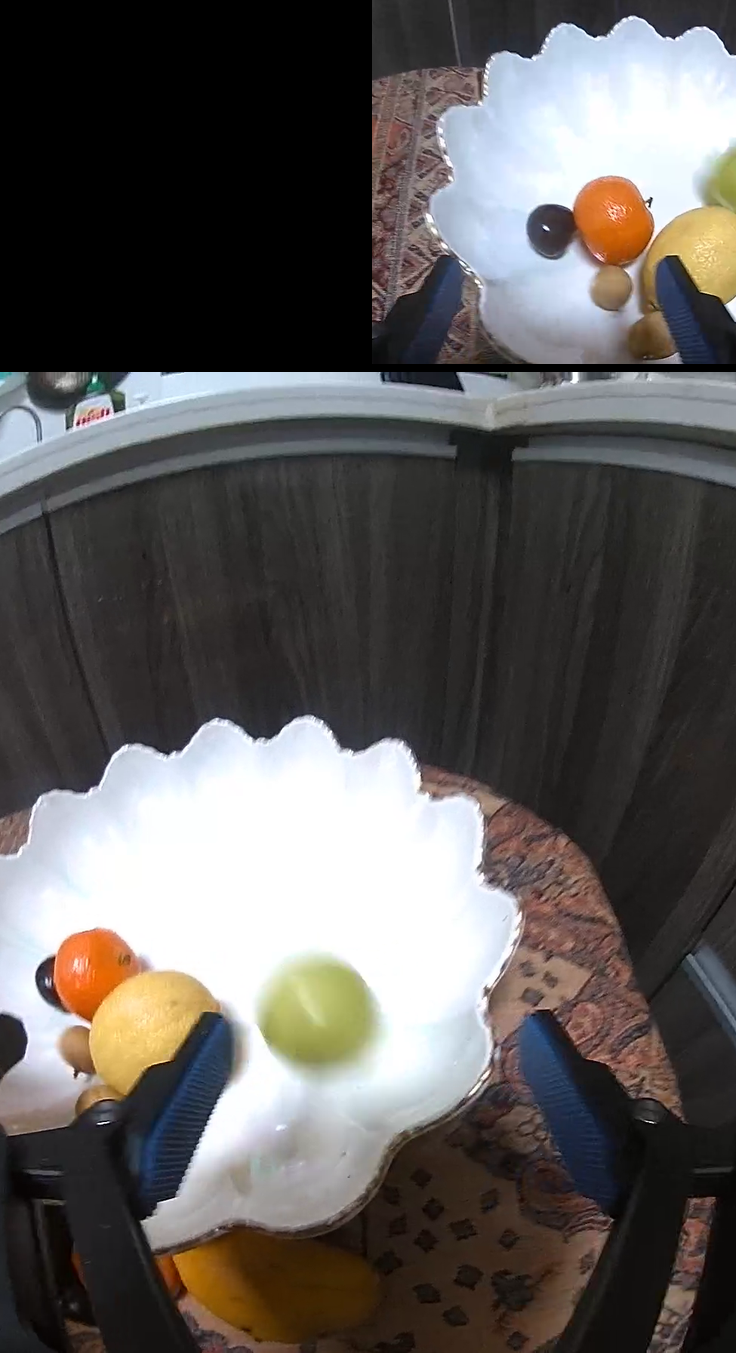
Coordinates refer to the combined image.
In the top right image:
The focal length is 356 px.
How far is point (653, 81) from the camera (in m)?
0.276
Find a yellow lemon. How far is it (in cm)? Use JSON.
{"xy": [704, 252], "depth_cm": 15.2}
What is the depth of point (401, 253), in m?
0.203
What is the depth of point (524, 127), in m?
0.235
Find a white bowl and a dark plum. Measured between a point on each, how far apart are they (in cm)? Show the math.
White bowl: at (620, 100), depth ≈ 27.4 cm
Dark plum: at (550, 231), depth ≈ 18.8 cm
Gap across the image ≈ 10.2 cm
Depth gap = 27.4 - 18.8 = 8.6 cm
Straight-line distance = sqrt(gap across the image^2 + depth gap^2) = sqrt(10.2^2 + 8.6^2) = 13.3 cm
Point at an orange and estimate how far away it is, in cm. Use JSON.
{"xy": [612, 219], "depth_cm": 17.1}
